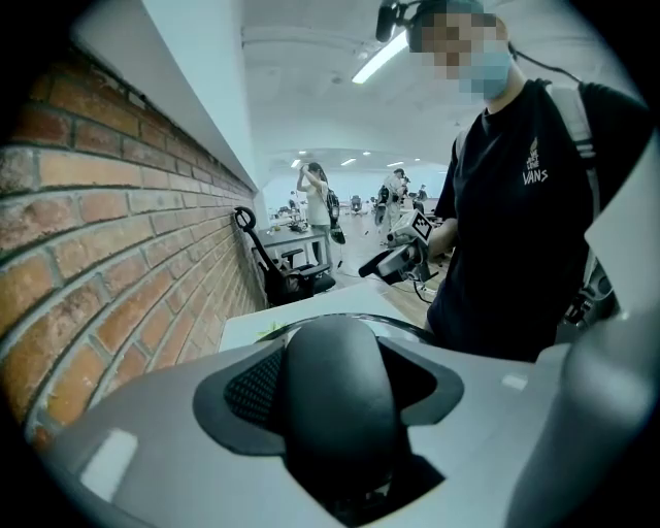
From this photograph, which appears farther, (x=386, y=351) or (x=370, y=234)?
(x=370, y=234)

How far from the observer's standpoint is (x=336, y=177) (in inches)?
145.14

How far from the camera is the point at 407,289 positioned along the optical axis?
1.979 metres

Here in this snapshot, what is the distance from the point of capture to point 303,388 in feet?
0.241

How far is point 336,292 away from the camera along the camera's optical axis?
25.29 inches

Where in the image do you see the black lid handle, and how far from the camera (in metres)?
(335,403), 0.062 metres

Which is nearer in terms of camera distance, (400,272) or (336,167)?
(400,272)

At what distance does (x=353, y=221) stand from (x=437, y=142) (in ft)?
9.823

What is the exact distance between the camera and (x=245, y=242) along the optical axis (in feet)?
4.151

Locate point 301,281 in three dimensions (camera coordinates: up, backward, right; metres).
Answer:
(-0.149, -1.212, -0.220)

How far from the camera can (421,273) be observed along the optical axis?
331 mm

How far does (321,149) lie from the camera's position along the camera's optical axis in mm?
2438

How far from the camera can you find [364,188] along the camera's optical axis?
3914mm

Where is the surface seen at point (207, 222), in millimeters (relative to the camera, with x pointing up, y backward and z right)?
(169, -549, -512)

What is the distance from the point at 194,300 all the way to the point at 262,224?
8.440ft

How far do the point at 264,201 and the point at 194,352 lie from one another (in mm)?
2753

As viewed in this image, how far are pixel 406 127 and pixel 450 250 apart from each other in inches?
147.02

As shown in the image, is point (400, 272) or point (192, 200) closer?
point (400, 272)
